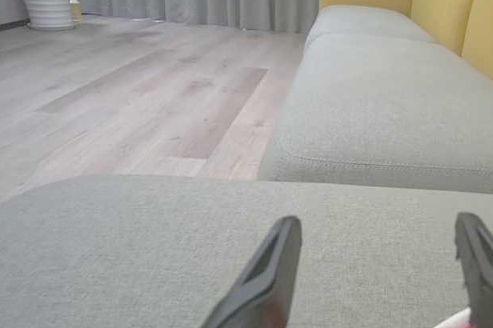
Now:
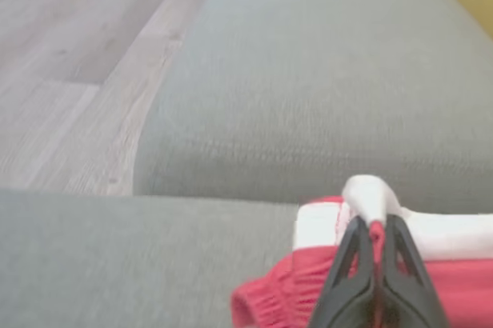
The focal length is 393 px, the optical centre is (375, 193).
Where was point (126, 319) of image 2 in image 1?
[290, 211]
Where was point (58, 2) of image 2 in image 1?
[171, 105]
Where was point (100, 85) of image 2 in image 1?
[206, 158]
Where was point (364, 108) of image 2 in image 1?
[412, 135]
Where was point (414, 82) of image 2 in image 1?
[447, 120]
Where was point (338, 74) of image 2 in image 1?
[392, 117]
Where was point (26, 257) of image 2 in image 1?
[232, 190]
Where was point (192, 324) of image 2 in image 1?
[324, 213]
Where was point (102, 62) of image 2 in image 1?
[206, 144]
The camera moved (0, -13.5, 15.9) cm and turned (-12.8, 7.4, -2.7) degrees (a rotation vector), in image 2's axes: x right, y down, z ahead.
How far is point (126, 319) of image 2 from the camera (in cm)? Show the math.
Same point in image 1: (290, 211)
Lens distortion: small
Without the rotation = (290, 211) rotated by (12.8, -7.4, 2.7) degrees = (234, 116)
Disparity in y = 116 − 319 = -203 px
Pixels from centre = 116 − 193 = -77 px
Depth = (focal length × move down − pixels from centre × move ahead) ÷ disparity = (393 × (-13.5) − (-77) × 15.9) ÷ (-203) = (-5305.5 − (-1224.3)) ÷ (-203) = -4081.2 ÷ (-203) = 20.1 cm
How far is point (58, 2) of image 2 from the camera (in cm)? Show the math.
Same point in image 1: (171, 105)
Lens distortion: too large to triangulate
Depth by eye ≈ 123.1 cm
